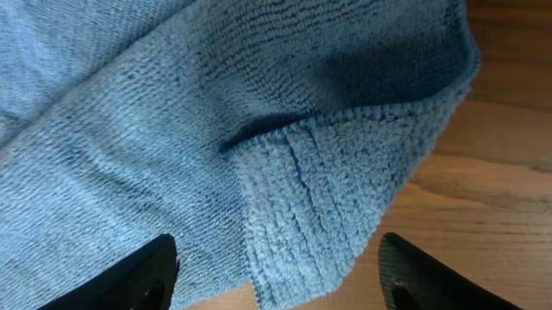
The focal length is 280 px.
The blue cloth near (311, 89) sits 6 cm from the gripper's fingertips.
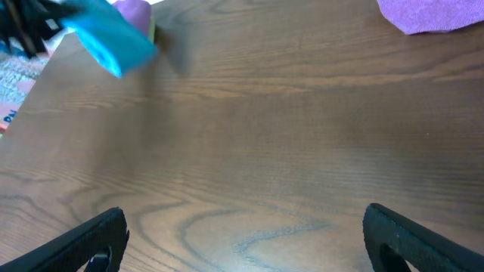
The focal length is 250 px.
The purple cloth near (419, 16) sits 36 cm from the gripper's fingertips.
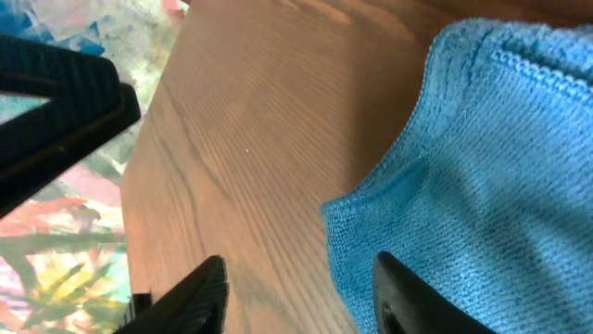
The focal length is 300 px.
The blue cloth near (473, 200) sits 8 cm from the gripper's fingertips.
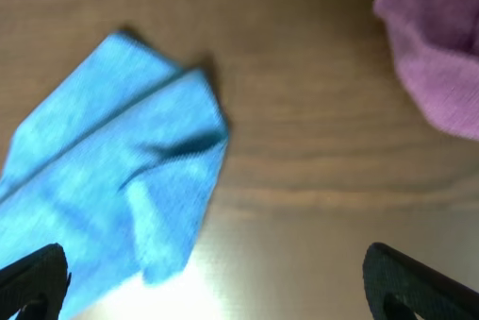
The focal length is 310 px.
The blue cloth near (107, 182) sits 18 cm from the gripper's fingertips.
